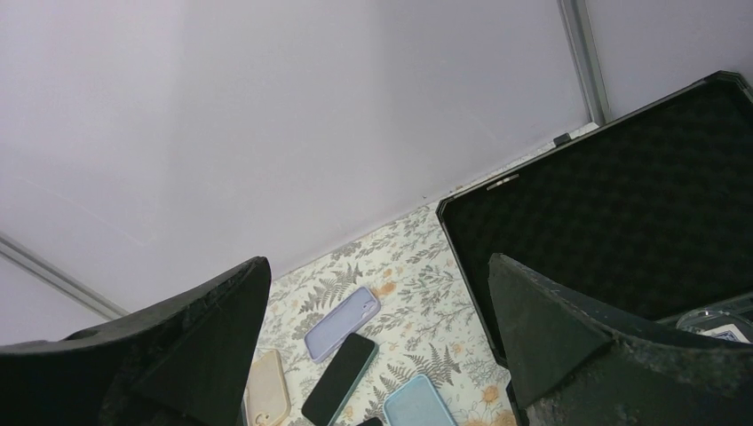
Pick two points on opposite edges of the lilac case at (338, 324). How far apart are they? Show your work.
Real size ≈ 15.1 cm
Edges: (308, 351), (372, 295)
Apparent size = √((372 − 308)² + (351 − 295)²) = 85 px
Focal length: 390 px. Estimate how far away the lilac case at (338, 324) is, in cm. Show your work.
Depth = focal length × real size ÷ apparent size = 390 × 15.1 ÷ 85 = 69.3 cm
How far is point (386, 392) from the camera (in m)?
0.545
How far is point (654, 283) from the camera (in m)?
0.388
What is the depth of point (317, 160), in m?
0.761
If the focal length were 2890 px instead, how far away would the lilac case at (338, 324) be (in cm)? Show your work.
Depth = focal length × real size ÷ apparent size = 2890 × 15.1 ÷ 85 = 513.4 cm
